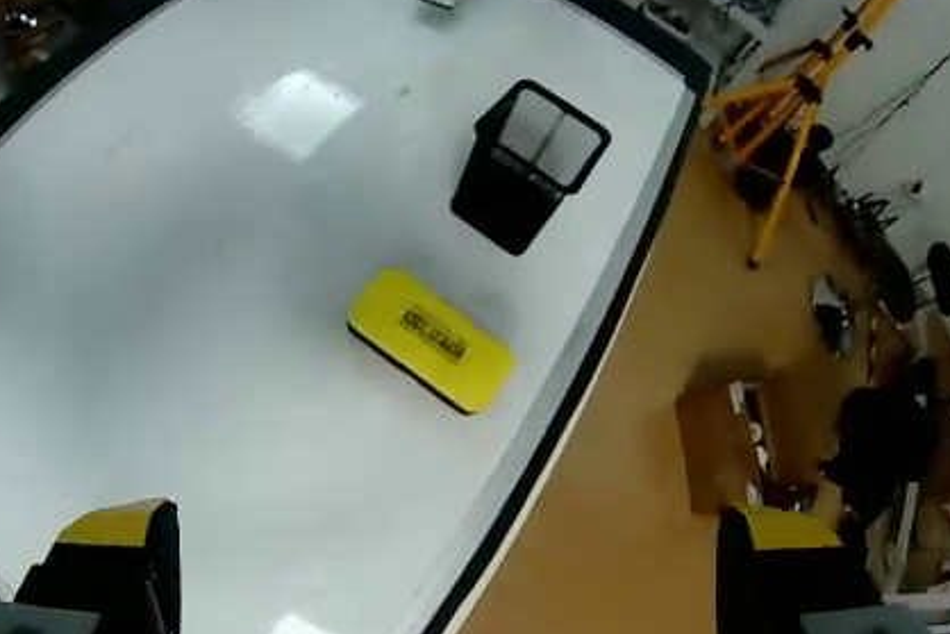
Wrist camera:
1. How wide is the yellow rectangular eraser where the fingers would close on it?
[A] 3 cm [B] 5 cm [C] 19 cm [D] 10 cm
B
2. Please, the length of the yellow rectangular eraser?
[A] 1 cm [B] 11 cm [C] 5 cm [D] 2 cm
B
